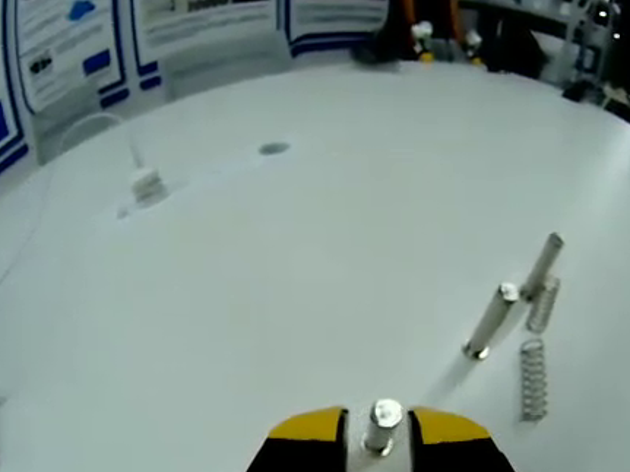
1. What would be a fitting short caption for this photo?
Gripper at work over a white table
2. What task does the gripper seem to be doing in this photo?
Handling small metal parts
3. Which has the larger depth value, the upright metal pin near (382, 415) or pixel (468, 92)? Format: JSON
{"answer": "pixel (468, 92)"}
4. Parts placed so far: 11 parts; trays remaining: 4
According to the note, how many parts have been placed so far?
11 parts
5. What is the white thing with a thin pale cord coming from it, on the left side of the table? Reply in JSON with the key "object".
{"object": "small white block-shaped item with a cord"}
